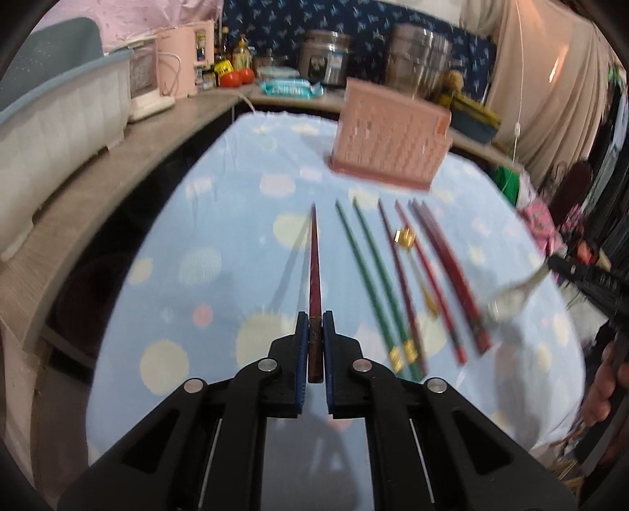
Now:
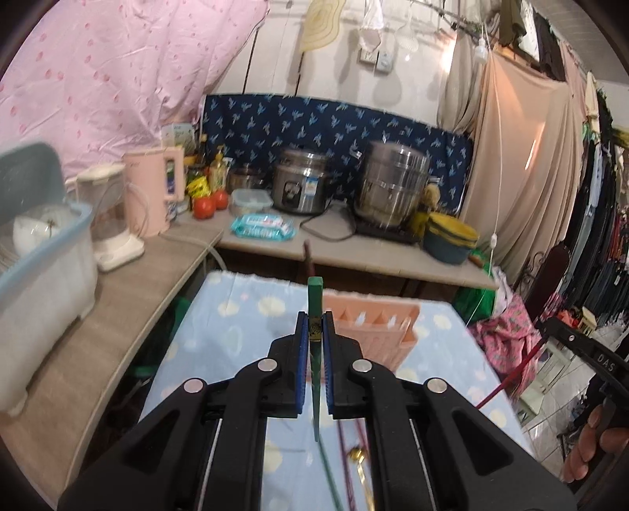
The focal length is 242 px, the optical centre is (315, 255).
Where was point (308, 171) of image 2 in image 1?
[333, 47]
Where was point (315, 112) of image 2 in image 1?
[336, 5]
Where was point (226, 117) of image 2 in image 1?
[246, 14]
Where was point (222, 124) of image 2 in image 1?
[242, 20]
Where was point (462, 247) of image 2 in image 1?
[486, 125]
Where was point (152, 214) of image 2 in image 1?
[182, 78]
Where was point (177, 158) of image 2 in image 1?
[208, 30]
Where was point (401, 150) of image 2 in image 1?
[424, 32]
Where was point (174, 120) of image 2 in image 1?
[194, 19]
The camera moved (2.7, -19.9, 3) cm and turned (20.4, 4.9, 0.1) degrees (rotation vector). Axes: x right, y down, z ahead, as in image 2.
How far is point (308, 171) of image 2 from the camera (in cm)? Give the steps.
Match in image 1: (333, 47)
Lens distortion: too large to triangulate
Depth by eye ~ 89.9 cm
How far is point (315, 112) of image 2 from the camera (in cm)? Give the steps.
Match in image 1: (336, 5)
Lens distortion: too large to triangulate
Depth by eye ~ 102.0 cm
